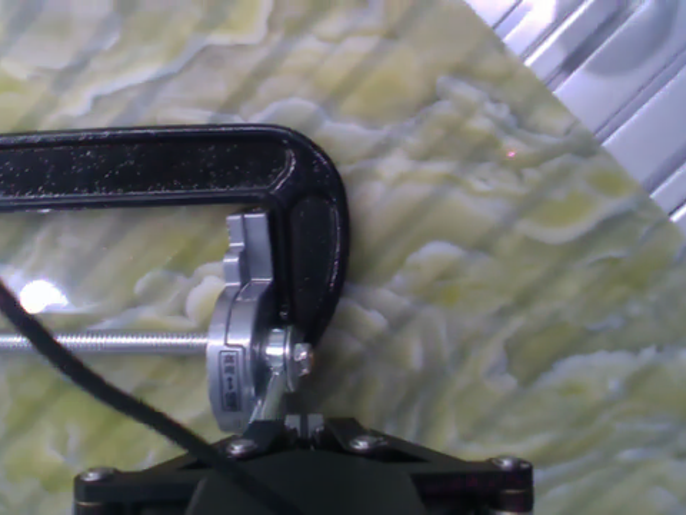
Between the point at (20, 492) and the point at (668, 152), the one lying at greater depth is the point at (20, 492).
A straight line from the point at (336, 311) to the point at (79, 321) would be 16 cm long.
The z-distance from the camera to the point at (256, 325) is 32 cm.
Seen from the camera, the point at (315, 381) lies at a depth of 40 cm.
